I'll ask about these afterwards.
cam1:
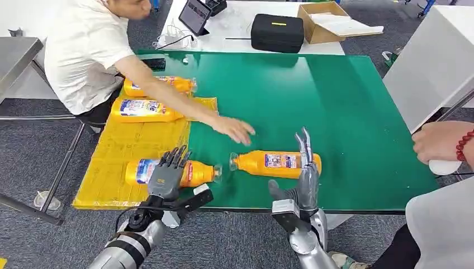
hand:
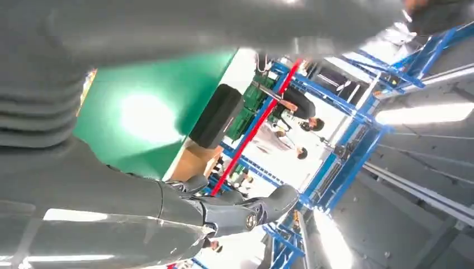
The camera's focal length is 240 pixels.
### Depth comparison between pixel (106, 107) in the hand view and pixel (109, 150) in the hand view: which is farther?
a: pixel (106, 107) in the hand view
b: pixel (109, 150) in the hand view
b

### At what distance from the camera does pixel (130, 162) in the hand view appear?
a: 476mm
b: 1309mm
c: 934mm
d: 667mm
d

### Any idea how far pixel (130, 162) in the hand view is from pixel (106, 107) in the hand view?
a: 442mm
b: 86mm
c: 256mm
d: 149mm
c

